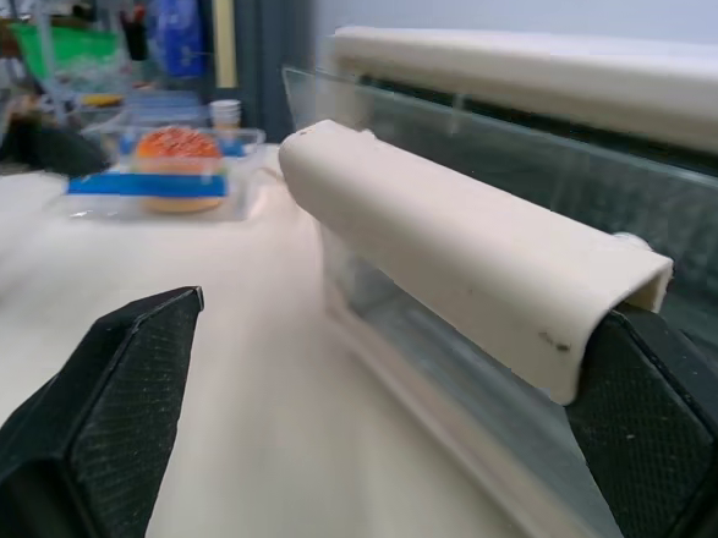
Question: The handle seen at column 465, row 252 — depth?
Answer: 9.5 centimetres

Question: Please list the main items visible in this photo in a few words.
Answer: Black gripper fingers, cream handles, clear bins, packaged burger, white table

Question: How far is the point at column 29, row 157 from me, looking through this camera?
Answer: 25.3 centimetres

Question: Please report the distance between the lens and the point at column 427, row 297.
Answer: 11.3 centimetres

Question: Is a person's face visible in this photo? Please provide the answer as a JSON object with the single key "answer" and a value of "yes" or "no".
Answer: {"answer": "no"}

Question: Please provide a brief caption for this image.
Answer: Robot gripper at a clear bin's handle

